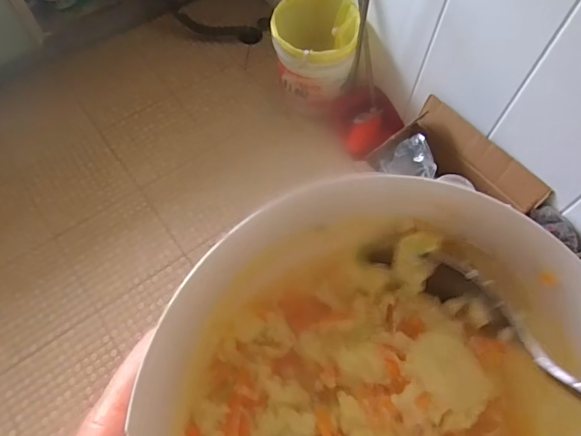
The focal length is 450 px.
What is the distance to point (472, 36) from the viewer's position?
1214mm

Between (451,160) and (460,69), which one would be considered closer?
(460,69)

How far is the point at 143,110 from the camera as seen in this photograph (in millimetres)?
1761

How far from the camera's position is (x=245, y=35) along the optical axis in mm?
1959

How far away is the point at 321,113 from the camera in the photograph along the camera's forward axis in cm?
168.0

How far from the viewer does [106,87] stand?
5.864 feet

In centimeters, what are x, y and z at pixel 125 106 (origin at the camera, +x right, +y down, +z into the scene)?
(-62.7, -42.7, 176.0)

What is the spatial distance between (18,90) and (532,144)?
5.767 ft

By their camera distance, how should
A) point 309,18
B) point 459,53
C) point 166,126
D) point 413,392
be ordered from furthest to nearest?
point 166,126, point 309,18, point 459,53, point 413,392

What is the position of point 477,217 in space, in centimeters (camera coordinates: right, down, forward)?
(5.6, 0.0, 13.4)

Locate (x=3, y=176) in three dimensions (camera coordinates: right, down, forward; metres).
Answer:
(-0.934, -0.138, 1.538)

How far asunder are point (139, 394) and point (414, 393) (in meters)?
0.078

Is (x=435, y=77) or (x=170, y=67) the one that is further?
(x=170, y=67)

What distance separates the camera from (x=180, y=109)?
5.815 feet

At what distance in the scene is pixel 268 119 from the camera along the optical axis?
67.91 inches

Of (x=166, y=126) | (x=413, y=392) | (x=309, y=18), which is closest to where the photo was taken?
(x=413, y=392)

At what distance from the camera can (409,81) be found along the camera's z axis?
157.0 cm

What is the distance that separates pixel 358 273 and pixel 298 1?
1520mm

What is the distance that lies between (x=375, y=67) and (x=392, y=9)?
219mm

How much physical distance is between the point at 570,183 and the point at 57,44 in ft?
6.064

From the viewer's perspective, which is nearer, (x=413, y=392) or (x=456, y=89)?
(x=413, y=392)

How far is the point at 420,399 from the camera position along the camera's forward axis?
138 mm

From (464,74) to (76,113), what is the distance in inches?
53.21
